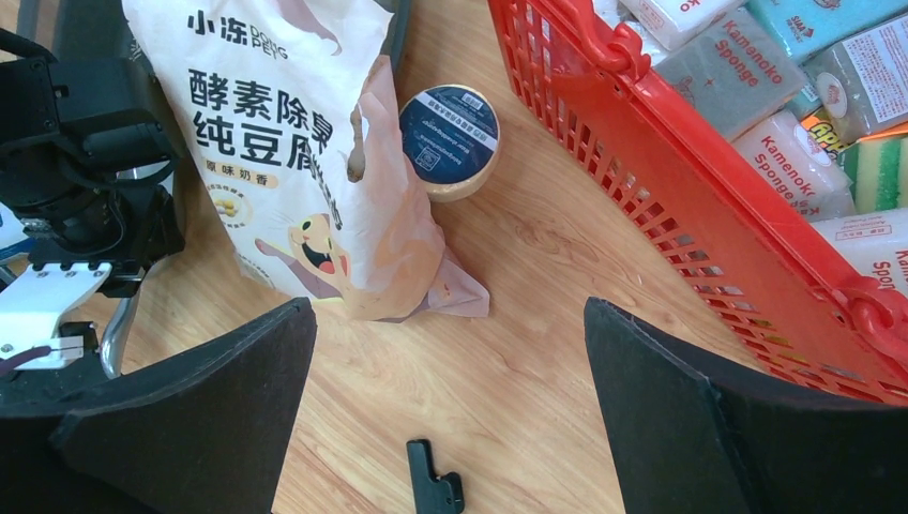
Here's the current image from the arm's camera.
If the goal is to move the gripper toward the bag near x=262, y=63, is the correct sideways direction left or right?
Left
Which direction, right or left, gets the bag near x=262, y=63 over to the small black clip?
Right
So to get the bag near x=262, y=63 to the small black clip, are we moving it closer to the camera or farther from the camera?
Farther
